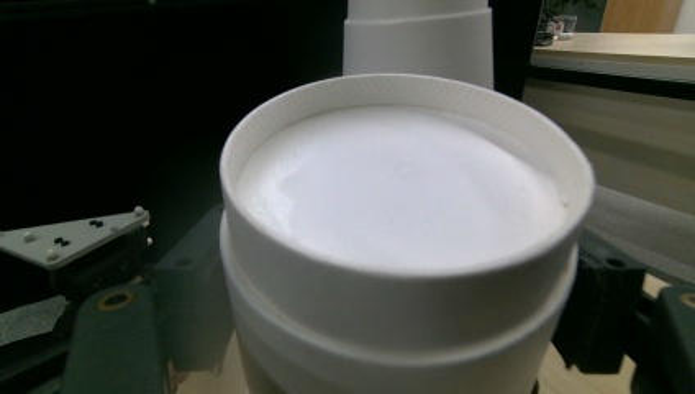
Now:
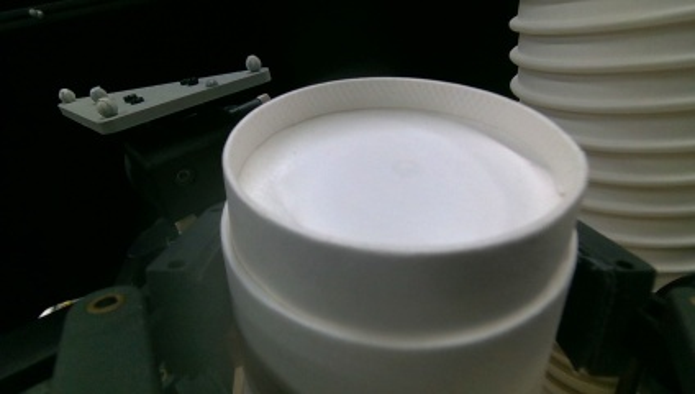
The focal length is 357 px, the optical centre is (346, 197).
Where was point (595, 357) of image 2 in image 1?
on the gripper
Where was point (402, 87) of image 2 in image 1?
moved
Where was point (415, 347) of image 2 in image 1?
moved
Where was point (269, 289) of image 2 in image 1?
moved
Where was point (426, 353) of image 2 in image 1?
moved
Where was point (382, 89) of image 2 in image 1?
moved
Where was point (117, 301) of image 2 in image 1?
on the gripper
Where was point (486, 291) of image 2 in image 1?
on the gripper
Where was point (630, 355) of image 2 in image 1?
on the gripper
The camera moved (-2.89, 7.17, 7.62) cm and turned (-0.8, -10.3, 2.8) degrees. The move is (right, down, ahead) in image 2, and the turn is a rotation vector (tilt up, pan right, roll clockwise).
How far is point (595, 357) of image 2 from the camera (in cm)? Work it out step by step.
Same point in image 1: it moves with the camera, so can't triangulate
Estimated depth: about 7.5 cm
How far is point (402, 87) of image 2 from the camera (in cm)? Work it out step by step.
Same point in image 1: it moved, so can't triangulate
Estimated depth: about 9.7 cm
